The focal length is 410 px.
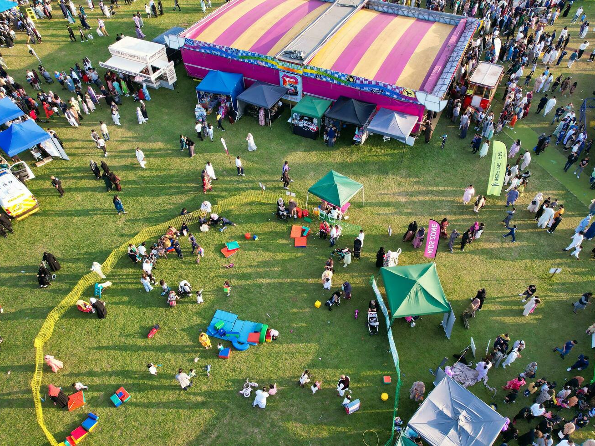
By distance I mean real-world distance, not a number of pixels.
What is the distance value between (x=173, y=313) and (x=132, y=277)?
296cm

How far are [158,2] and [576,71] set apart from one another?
1363 inches

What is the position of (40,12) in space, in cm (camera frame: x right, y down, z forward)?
(-2200, -1801, 3568)

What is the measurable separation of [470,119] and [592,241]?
10.1 metres

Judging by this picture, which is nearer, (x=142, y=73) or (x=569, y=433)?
(x=569, y=433)

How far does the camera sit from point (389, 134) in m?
23.0

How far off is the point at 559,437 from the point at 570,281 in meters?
7.48

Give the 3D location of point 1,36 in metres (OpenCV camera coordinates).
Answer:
(-23.17, -14.64, 32.67)

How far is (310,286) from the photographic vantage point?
18522 mm

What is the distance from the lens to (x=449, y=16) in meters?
27.8

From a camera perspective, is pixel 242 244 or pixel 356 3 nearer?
pixel 242 244

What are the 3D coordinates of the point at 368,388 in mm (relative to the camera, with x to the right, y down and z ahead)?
(2669, 6229, 15351)

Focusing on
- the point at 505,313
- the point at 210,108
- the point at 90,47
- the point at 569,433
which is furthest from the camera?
the point at 90,47

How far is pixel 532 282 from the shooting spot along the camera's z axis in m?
18.5

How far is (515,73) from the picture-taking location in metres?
28.3

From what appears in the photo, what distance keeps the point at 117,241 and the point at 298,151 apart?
445 inches

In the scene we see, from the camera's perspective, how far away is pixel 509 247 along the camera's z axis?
65.1ft

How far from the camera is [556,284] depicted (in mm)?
18388

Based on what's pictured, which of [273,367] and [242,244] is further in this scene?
[242,244]

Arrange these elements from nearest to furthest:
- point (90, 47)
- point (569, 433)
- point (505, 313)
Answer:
point (569, 433)
point (505, 313)
point (90, 47)

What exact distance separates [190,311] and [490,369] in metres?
12.4

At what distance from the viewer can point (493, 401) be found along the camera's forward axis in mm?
14986

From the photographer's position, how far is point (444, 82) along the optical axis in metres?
23.3
